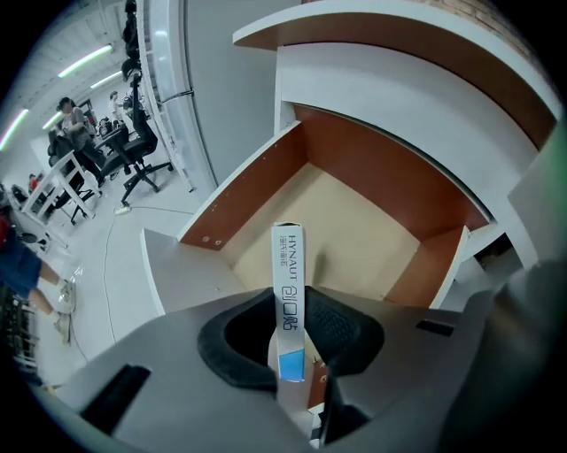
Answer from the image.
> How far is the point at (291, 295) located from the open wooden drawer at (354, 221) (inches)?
They're about 7.5 inches apart.
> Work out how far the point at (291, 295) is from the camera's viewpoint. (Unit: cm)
Roughly 9.0 centimeters.
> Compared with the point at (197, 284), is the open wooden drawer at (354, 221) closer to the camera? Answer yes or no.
No
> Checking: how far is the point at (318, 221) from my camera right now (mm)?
About 242 millimeters.
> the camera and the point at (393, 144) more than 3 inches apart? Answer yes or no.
Yes
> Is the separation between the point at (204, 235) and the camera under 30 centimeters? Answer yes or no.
Yes
